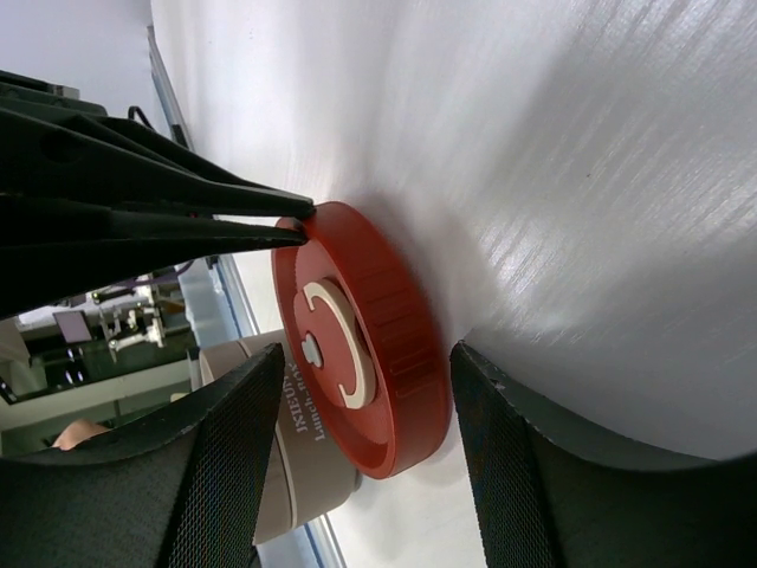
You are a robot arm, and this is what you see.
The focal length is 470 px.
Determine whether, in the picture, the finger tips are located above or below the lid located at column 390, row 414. Above.
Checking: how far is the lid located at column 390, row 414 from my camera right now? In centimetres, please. 14.4cm.
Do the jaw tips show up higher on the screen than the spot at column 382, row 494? Yes.
